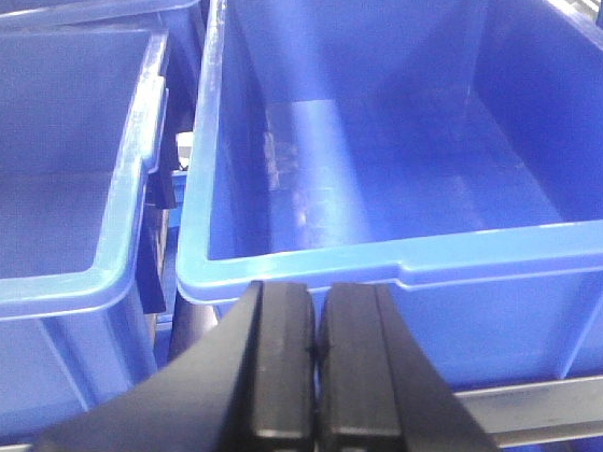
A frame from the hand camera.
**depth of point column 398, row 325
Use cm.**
10.4 centimetres from the camera.

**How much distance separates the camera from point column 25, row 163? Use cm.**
Around 61.4 centimetres.

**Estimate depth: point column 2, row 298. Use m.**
Looks like 0.281 metres.

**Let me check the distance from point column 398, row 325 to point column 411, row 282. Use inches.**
Roughly 7.2 inches in a straight line.

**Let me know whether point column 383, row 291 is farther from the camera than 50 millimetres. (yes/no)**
Yes

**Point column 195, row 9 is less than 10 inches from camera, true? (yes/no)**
No

